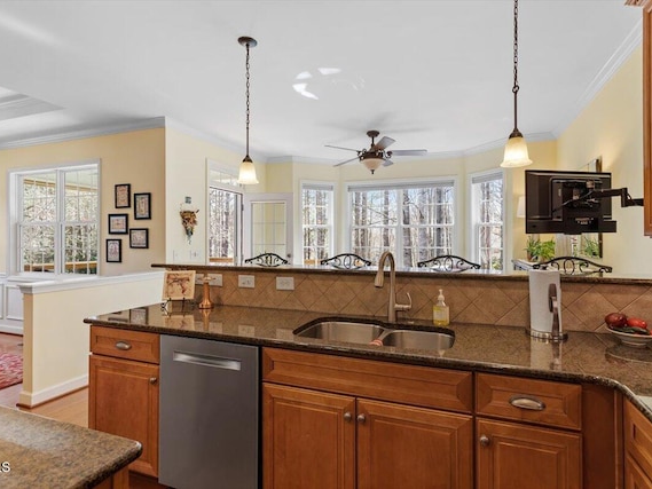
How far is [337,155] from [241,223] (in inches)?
78.6

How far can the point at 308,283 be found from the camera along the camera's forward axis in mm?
2251

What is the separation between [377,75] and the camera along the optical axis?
10.8 feet

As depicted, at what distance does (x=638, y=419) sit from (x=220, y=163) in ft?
17.3

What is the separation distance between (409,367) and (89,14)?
289 centimetres

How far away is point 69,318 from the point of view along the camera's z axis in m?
3.41

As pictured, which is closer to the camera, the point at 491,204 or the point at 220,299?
the point at 220,299

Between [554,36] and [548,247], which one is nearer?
[554,36]

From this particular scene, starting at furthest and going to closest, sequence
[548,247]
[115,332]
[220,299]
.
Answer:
[548,247] > [220,299] > [115,332]

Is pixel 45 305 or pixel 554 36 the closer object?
pixel 554 36

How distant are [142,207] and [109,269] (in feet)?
3.09

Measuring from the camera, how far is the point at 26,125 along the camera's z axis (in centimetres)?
473

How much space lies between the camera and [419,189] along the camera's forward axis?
253 inches

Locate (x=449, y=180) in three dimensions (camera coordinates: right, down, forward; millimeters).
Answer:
(2097, -1083, 6155)

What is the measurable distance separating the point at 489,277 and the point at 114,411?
2093mm

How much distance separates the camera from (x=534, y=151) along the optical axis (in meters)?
4.96

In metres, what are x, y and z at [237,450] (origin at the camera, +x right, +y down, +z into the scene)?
(-0.40, 0.94, 1.69)

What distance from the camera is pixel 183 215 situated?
15.0 ft

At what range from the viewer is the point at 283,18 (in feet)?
8.09

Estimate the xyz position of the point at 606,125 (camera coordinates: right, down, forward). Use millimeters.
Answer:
(2439, -1034, 3116)

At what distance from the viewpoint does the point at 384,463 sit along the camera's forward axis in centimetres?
144

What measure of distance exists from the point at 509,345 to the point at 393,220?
205 inches

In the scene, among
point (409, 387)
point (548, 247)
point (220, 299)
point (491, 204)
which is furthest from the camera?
point (491, 204)
